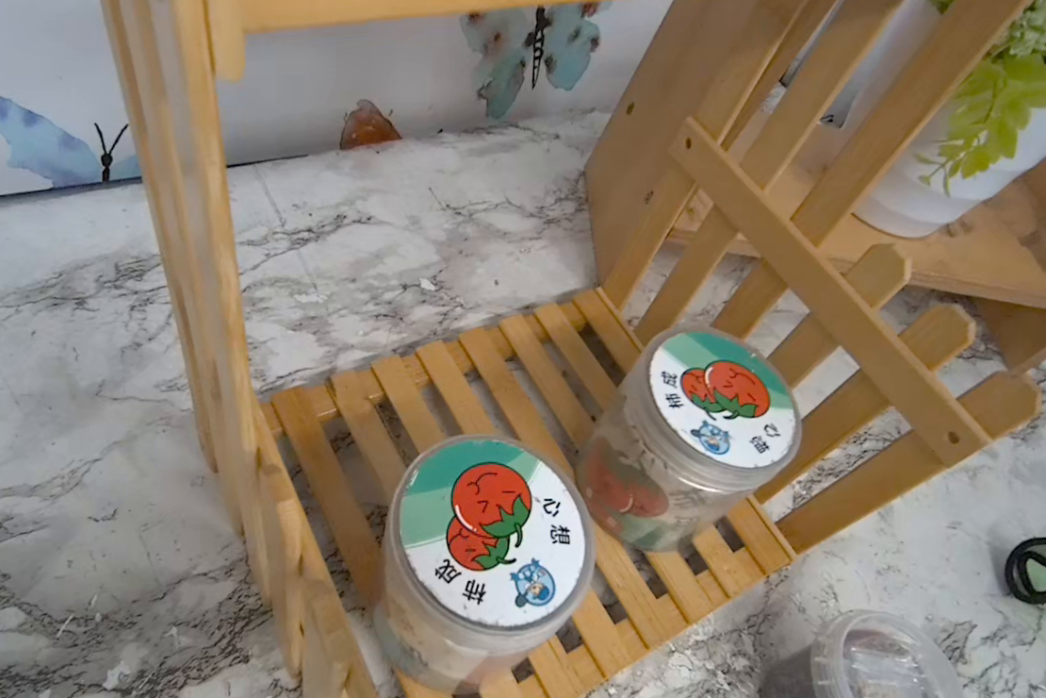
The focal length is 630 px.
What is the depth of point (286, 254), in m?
0.440
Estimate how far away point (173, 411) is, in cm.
36.6
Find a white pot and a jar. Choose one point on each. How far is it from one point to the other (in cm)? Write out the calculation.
White pot: pixel (907, 205), depth ≈ 42.0 cm
Jar: pixel (486, 535), depth ≈ 24.6 cm
Offset across the image ≈ 34.4 cm
Depth offset = 42.0 − 24.6 = 17.4 cm
Distance = √(offset across the image² + depth offset²) = √(34.4² + 17.4²) = 38.6 cm
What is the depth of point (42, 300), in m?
0.384
